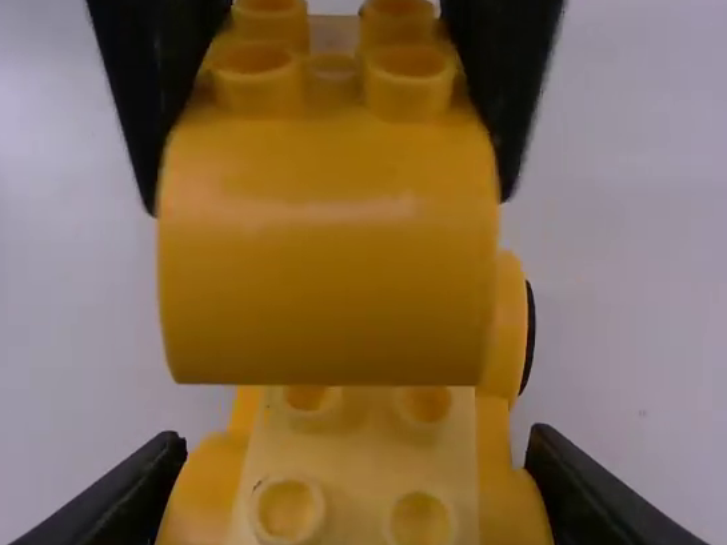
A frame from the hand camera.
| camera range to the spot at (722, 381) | 12.2 centimetres |
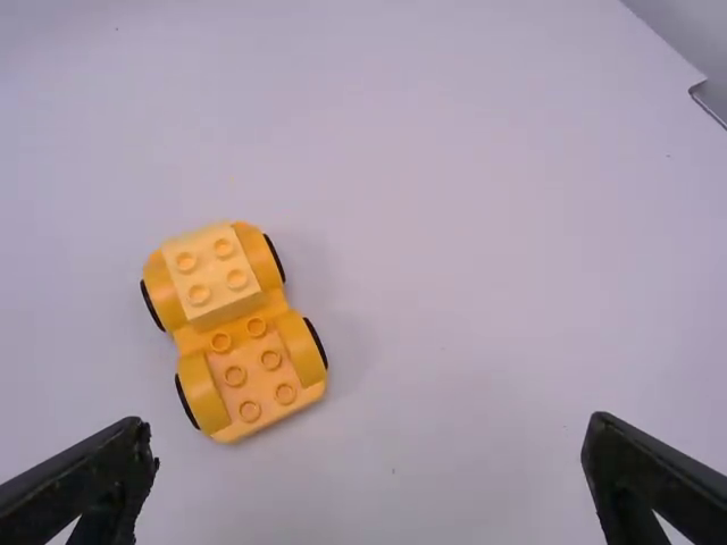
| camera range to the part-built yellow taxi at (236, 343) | 19.2 centimetres |
